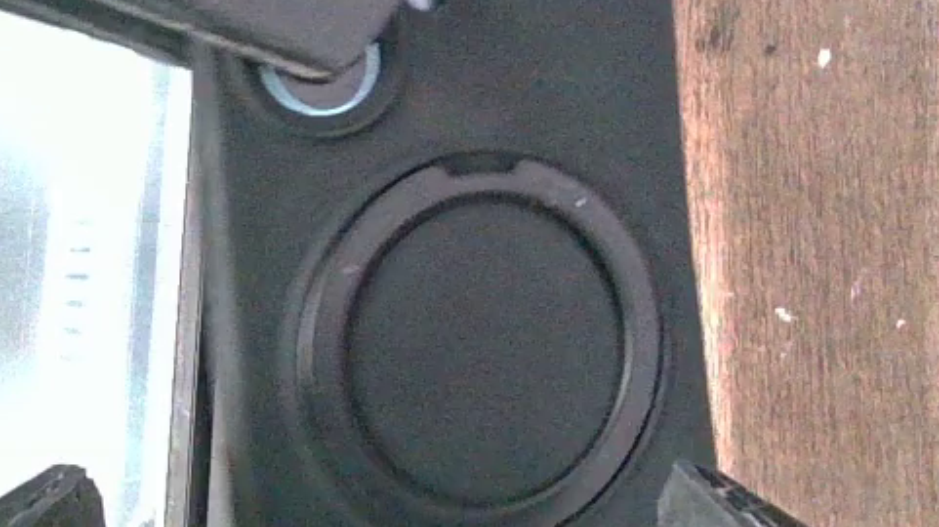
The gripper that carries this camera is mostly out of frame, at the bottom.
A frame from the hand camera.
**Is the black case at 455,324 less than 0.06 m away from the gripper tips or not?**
Yes.

